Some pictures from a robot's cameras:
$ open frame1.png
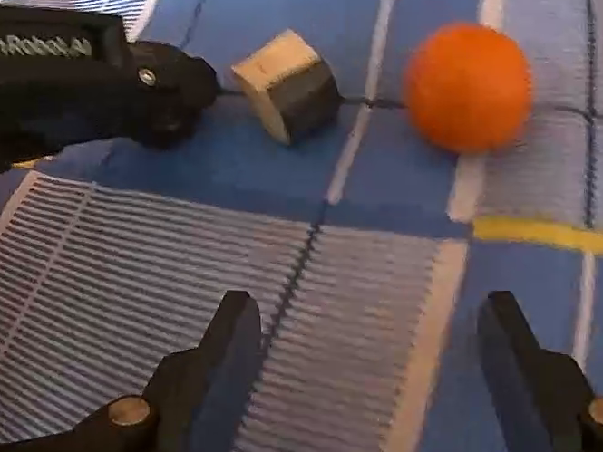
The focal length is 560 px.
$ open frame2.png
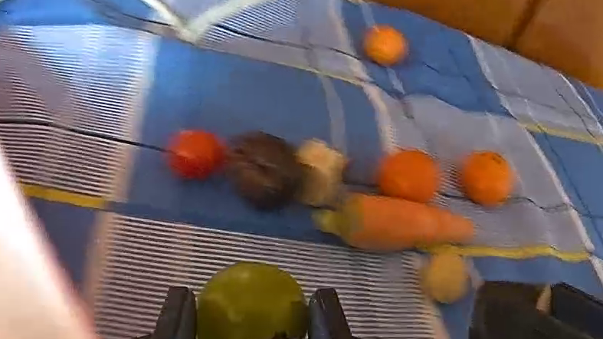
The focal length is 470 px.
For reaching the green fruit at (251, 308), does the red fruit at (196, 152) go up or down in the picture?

down

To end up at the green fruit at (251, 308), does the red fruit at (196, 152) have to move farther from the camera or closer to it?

closer

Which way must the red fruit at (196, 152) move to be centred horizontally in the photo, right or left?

right

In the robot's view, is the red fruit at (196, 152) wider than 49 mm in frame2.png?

no

